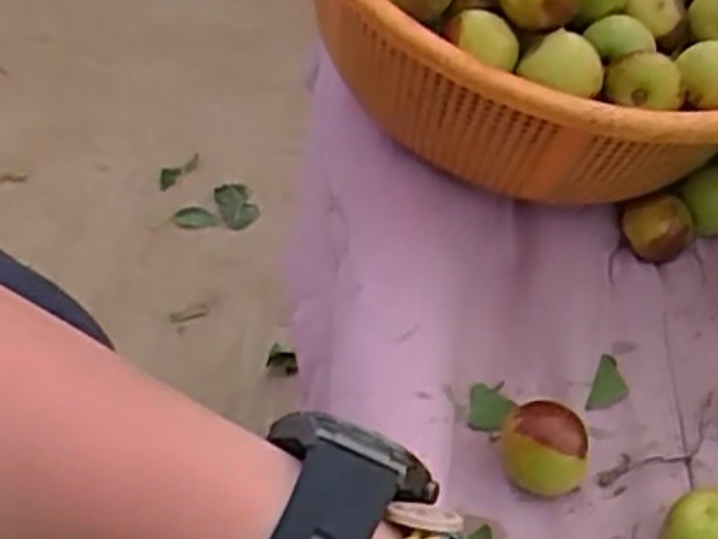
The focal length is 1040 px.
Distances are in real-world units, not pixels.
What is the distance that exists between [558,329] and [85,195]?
71.9cm

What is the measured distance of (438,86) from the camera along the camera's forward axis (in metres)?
0.411

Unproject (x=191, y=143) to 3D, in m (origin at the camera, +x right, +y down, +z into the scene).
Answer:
(-0.163, -0.123, 1.039)

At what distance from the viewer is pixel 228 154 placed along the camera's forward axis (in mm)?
1025

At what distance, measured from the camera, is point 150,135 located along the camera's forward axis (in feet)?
3.521

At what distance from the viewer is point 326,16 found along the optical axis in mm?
449

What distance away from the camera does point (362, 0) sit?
1.302 ft

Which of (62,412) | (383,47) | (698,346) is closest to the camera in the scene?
(62,412)

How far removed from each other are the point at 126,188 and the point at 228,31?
0.666 feet

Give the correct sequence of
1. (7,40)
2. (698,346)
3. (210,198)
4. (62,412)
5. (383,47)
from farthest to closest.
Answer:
(7,40) → (210,198) → (698,346) → (383,47) → (62,412)

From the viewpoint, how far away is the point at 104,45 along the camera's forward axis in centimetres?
113.0

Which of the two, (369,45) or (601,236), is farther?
(601,236)

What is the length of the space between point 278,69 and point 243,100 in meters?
0.047

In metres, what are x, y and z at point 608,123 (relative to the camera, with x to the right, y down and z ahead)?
(0.092, -0.054, 0.382)

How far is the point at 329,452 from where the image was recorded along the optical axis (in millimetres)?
262

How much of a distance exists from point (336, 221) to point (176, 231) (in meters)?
0.581

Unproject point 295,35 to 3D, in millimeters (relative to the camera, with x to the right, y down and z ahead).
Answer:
(-65, -243, 1096)

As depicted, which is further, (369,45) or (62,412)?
(369,45)

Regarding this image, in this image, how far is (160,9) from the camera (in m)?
1.127

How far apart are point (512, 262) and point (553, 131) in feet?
0.323

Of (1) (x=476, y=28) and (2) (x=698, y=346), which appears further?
(2) (x=698, y=346)

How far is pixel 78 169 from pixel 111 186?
41 mm

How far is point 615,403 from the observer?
1.444 ft
